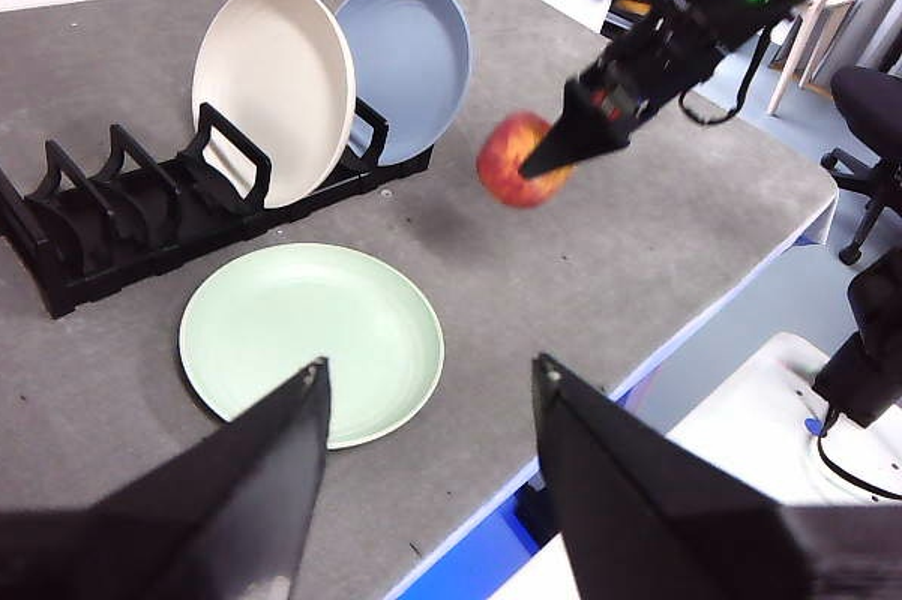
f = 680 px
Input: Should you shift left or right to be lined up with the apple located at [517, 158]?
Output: right
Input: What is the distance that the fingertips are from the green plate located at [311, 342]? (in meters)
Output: 0.43 meters
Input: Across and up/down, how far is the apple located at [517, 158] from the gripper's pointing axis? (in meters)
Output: 0.07 meters right; 0.06 meters down
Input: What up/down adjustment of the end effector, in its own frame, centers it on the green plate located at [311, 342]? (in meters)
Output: 0.20 meters down
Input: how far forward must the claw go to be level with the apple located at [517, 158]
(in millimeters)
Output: 429 millimeters
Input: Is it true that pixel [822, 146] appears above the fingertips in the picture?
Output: yes
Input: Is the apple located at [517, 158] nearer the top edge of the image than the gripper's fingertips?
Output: yes
